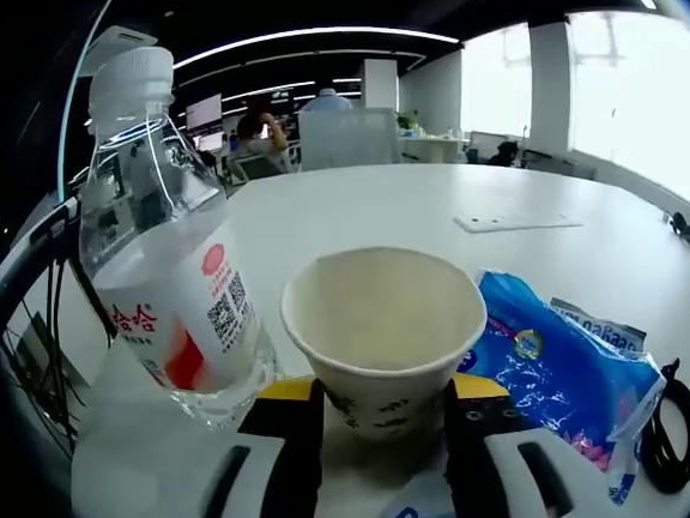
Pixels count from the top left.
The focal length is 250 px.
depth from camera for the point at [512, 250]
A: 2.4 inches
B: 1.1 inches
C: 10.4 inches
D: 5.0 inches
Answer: C: 10.4 inches
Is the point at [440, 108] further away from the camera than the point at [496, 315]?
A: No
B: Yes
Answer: B: Yes
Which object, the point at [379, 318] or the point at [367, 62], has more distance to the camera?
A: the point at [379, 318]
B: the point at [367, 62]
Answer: B: the point at [367, 62]
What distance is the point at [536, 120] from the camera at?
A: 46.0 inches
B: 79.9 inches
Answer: B: 79.9 inches
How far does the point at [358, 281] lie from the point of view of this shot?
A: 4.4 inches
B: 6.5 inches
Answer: A: 4.4 inches
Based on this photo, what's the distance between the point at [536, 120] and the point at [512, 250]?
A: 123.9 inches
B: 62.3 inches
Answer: A: 123.9 inches
